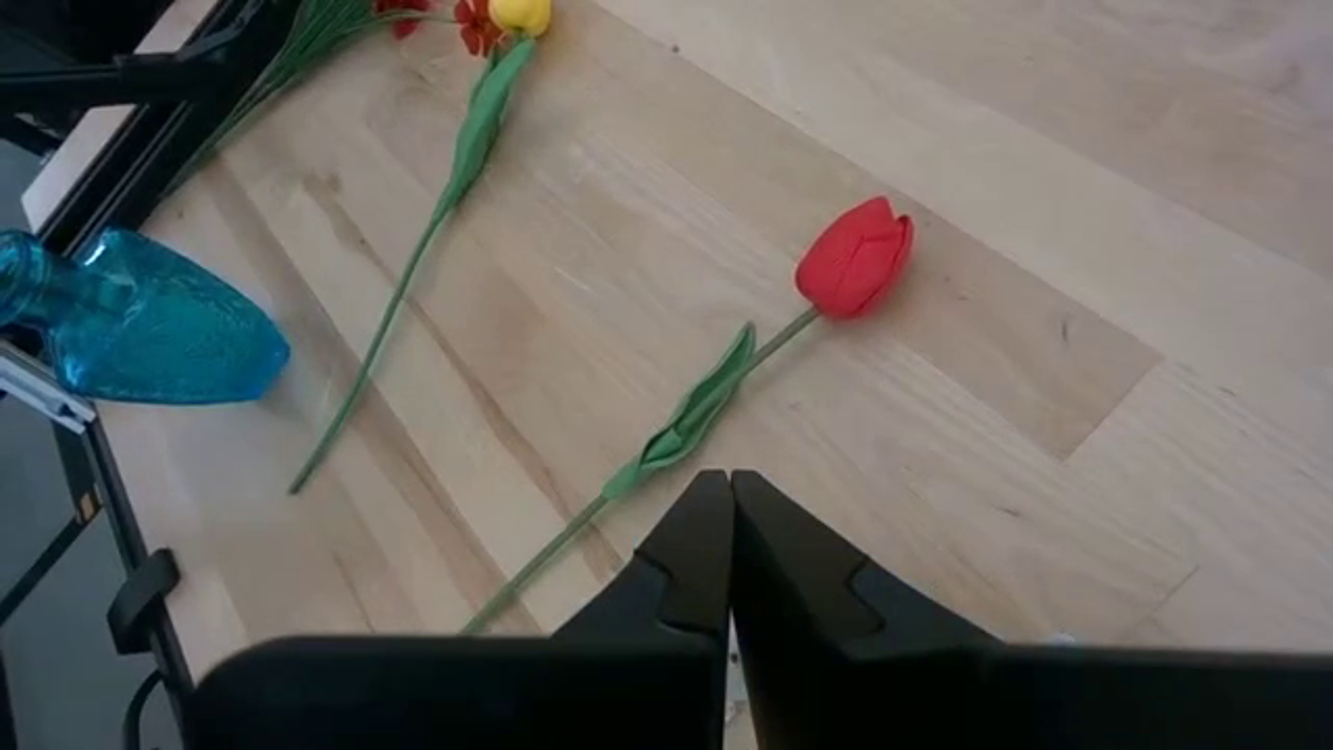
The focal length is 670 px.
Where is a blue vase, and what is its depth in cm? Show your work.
Pixel: (159, 336)
Edge pixels: (144, 238), (144, 401)
Span in pixels = 401 - 238 = 163 px
True span ~ 8.3 cm
Distance = focal length * true span / span in pixels = 670 * 8.3 / 163 = 34.1 cm
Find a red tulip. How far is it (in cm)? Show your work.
Pixel: (854, 263)
Edge pixels: (812, 304), (899, 217)
Span in pixels = sqrt((899 - 812)**2 + (304 - 217)**2) = 123 px
True span ~ 4.4 cm
Distance = focal length * true span / span in pixels = 670 * 4.4 / 123 = 24.0 cm
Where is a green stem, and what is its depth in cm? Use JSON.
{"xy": [580, 521], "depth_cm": 28.9}
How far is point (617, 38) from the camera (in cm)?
35.8
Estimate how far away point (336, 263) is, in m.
0.404
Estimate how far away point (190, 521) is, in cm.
39.7
